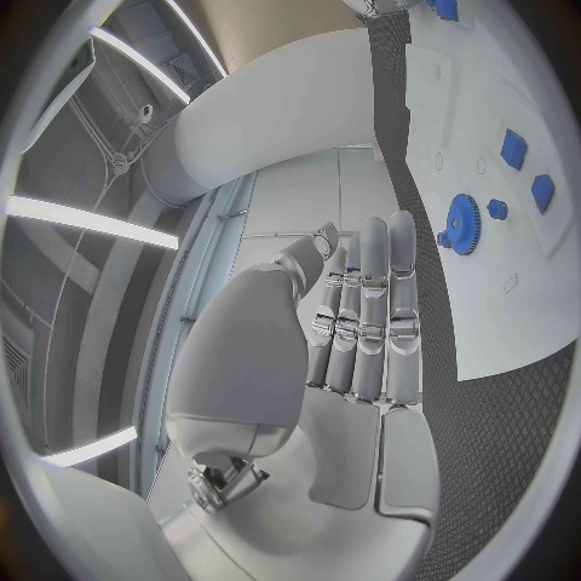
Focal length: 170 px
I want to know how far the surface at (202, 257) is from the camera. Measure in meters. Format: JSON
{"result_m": 1.92}

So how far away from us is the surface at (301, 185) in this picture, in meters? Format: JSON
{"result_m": 1.44}

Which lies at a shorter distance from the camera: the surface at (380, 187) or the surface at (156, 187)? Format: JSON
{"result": "surface at (380, 187)"}

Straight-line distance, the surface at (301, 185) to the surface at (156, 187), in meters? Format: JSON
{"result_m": 1.69}

